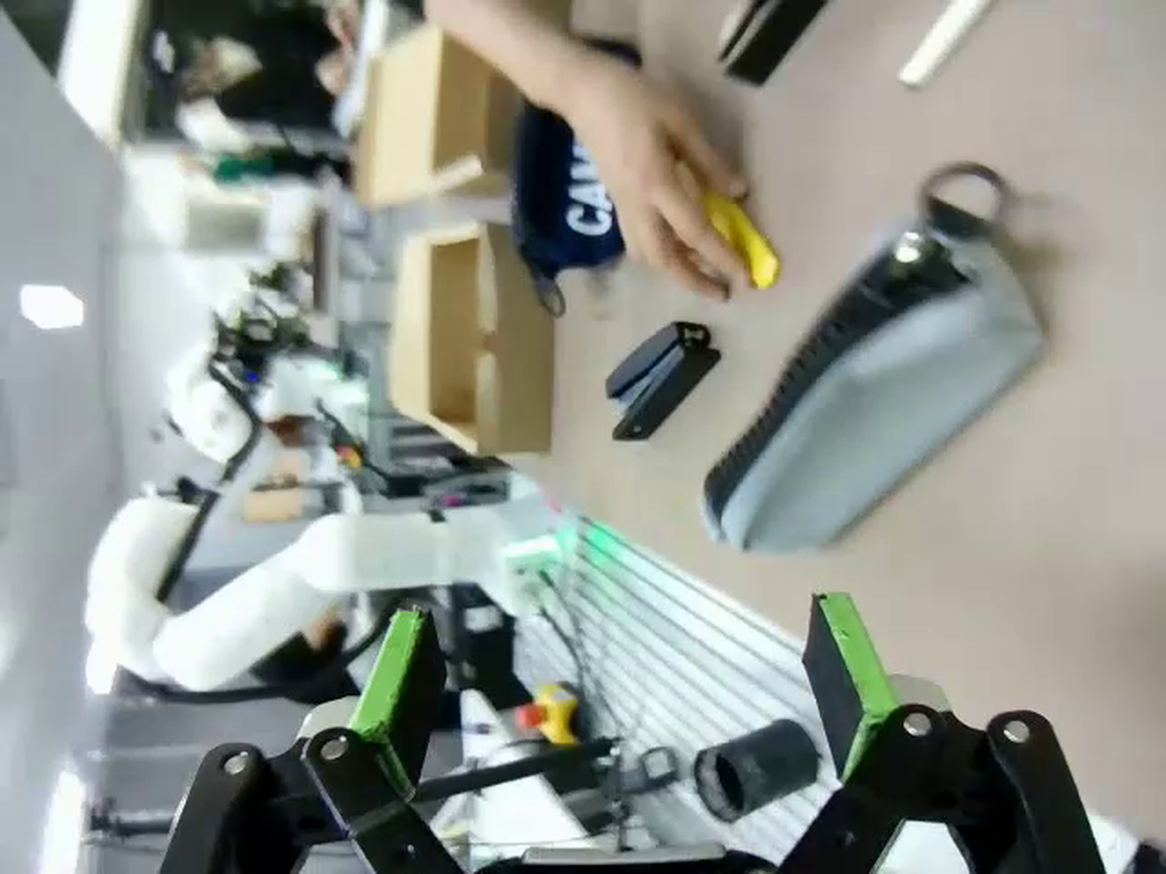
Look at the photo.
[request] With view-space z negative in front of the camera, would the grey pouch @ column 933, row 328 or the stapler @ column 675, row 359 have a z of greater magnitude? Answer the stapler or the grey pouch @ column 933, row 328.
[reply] the stapler
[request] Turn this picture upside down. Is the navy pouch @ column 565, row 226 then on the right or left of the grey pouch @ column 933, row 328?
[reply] right
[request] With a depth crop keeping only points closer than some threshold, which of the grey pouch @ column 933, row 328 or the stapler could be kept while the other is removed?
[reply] the grey pouch
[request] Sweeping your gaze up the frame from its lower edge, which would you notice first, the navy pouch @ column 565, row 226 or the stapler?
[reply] the stapler
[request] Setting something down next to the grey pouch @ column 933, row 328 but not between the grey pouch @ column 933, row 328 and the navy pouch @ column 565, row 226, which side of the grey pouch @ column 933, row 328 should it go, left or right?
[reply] right
